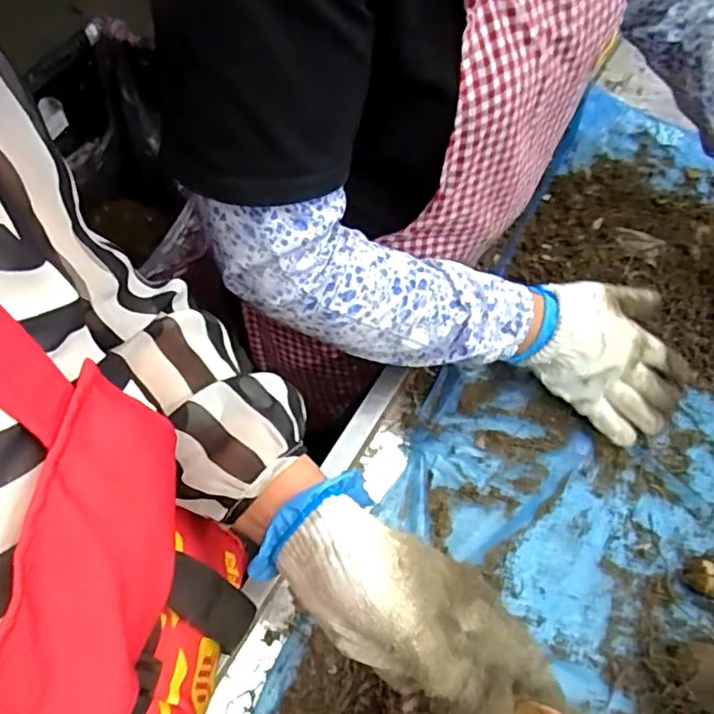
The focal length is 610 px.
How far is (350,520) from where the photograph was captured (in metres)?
0.32

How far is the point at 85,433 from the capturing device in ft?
0.69

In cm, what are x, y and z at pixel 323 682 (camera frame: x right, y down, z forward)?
(-2.6, 23.3, 43.0)

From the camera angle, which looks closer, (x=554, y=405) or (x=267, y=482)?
(x=267, y=482)

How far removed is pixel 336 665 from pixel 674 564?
287 millimetres

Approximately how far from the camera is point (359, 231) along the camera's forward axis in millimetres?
458

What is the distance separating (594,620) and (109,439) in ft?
1.37

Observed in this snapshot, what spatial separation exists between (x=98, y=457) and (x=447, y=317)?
311 millimetres

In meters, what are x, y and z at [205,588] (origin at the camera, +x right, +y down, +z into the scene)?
(-0.086, 0.129, 0.331)

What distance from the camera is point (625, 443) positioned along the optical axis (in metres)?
0.56

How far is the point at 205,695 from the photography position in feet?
1.11

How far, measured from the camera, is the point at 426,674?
27.7 centimetres

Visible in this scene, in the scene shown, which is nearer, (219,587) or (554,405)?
(219,587)

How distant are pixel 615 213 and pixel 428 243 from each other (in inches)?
10.45

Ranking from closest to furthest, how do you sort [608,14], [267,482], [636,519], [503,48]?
[267,482], [503,48], [608,14], [636,519]

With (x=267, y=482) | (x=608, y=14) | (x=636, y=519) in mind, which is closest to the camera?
(x=267, y=482)

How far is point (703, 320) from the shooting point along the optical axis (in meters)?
0.62

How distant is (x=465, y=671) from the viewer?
0.27m

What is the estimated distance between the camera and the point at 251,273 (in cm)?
42.0

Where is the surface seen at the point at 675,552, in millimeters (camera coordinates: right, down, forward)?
(256, 161, 524)

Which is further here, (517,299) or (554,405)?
(554,405)

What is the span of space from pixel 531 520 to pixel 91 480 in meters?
0.40
